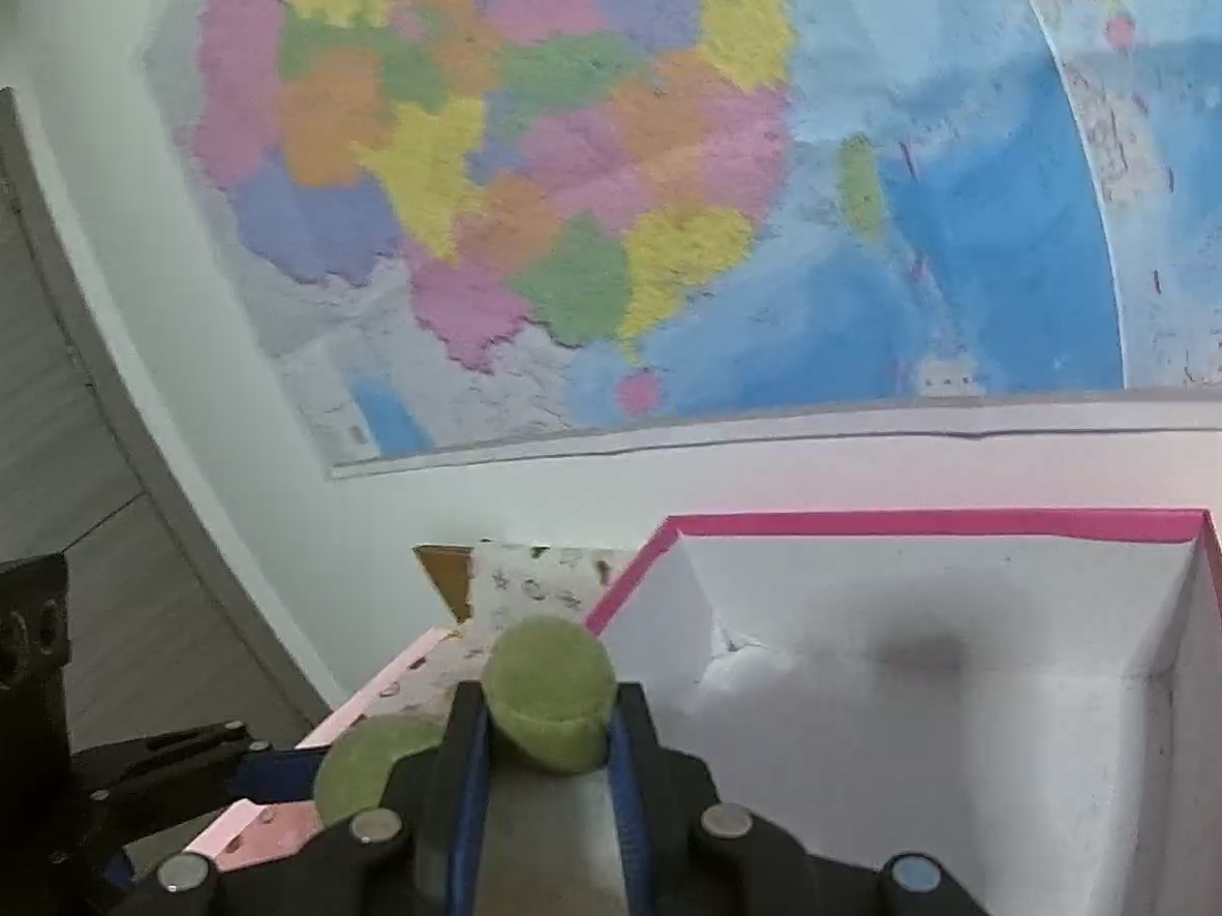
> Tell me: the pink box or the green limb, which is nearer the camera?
The green limb
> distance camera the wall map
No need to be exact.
0.26 m
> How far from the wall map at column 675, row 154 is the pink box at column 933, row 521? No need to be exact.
0.21 m
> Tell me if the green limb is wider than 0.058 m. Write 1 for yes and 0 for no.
0
